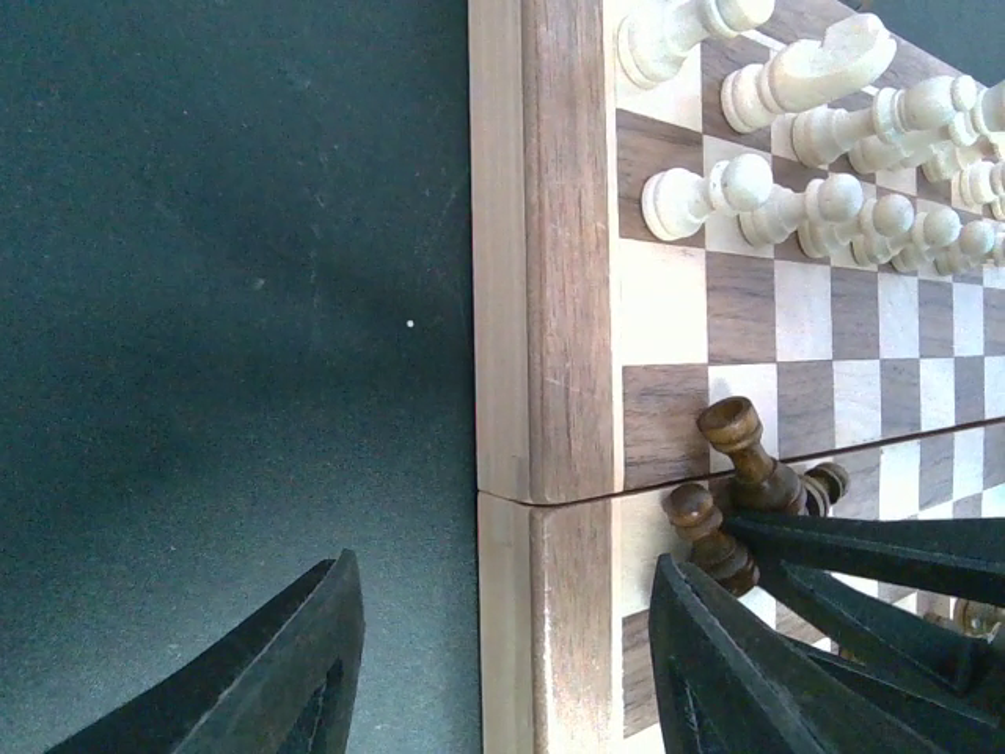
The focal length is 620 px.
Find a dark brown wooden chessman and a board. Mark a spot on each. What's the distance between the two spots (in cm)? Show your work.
Dark brown wooden chessman: pixel (719, 556), depth ~ 14.6 cm
Board: pixel (613, 330), depth ~ 14.0 cm
Gap in the image plane ~ 5.9 cm
Depth gap = 14.6 - 14.0 = 0.6 cm
Straight-line distance = sqrt(gap in the image plane**2 + depth gap**2) = sqrt(5.9**2 + 0.6**2) = 5.9 cm
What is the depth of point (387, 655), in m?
0.14
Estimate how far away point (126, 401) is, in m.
0.11
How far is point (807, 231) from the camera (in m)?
0.18
